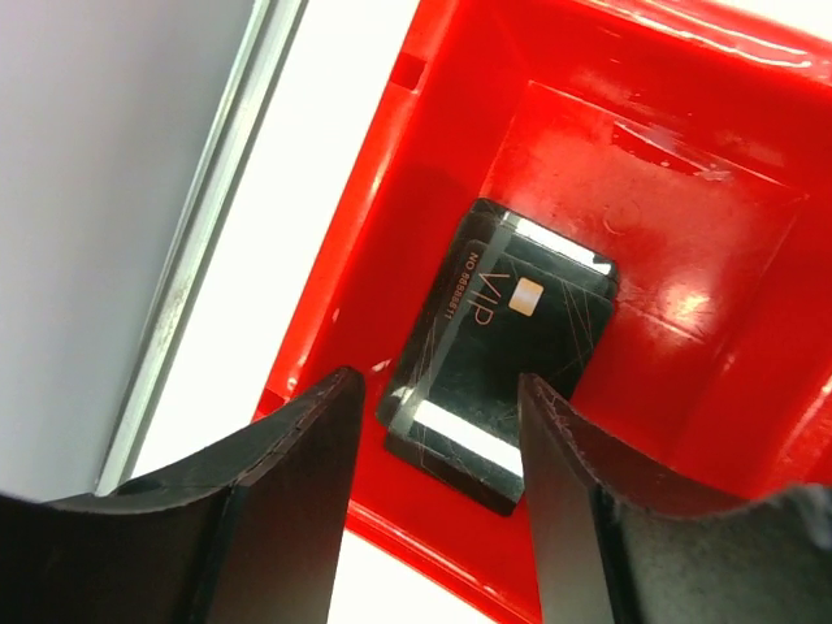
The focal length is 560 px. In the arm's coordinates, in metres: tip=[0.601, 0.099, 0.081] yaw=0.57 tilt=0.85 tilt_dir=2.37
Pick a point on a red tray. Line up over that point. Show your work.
Red tray: at (778, 172)
Spot straight below the gripper: (478, 359)
Error right in the image ≈ 0.090 m
Error up in the image ≈ 0.059 m
Image right, in the arm's axes = (cos(yaw), sin(yaw)) = (cos(0.57), sin(0.57)) = (0.842, 0.540)
Image up, in the arm's axes = (-sin(yaw), cos(yaw)) = (-0.540, 0.842)
Move = error right * image right + error up * image up = 0.090 * (0.842, 0.540) + 0.059 * (-0.540, 0.842) = (0.044, 0.098) m
Goal = tip + move = (0.601, 0.099) + (0.044, 0.098) = (0.645, 0.197) m
Length of the move = sqrt(0.044^2 + 0.098^2) = 0.107 m
Lined up before moving (within 0.02 m)? 0.107 >= 0.02, so no
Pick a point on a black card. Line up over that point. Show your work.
Black card: at (518, 306)
Spot straight below the gripper: (478, 359)
Error right in the image ≈ 0.014 m
Error up in the image ≈ 0.018 m
Image right, in the arm's axes = (cos(yaw), sin(yaw)) = (cos(0.57), sin(0.57)) = (0.842, 0.540)
Image up, in the arm's axes = (-sin(yaw), cos(yaw)) = (-0.540, 0.842)
Move = error right * image right + error up * image up = 0.014 * (0.842, 0.540) + 0.018 * (-0.540, 0.842) = (0.002, 0.023) m
Goal = tip + move = (0.601, 0.099) + (0.002, 0.023) = (0.603, 0.122) m
Length of the move = sqrt(0.002^2 + 0.023^2) = 0.023 m
Lined up before moving (within 0.02 m)? 0.023 >= 0.02, so no
